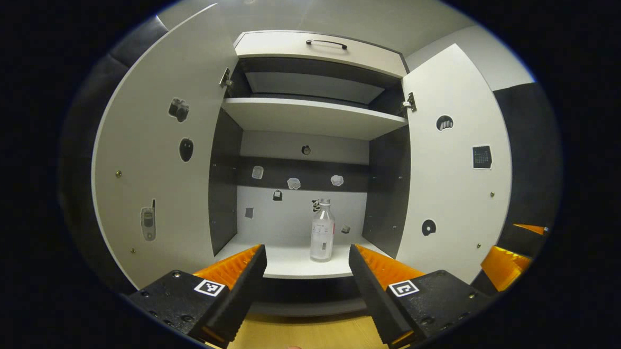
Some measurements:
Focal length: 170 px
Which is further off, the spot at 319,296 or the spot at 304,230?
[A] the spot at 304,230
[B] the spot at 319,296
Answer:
[A]
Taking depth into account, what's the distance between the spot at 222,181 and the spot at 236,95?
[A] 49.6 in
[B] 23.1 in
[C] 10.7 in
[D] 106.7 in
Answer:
[C]
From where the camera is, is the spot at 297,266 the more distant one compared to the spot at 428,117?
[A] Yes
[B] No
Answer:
[A]
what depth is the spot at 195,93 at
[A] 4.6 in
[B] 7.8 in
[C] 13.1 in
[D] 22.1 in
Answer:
[B]
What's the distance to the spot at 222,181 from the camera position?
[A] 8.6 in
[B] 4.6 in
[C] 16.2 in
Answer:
[C]
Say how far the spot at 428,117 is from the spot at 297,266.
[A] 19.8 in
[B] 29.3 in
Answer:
[A]
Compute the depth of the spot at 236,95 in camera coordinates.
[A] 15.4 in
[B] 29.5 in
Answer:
[A]
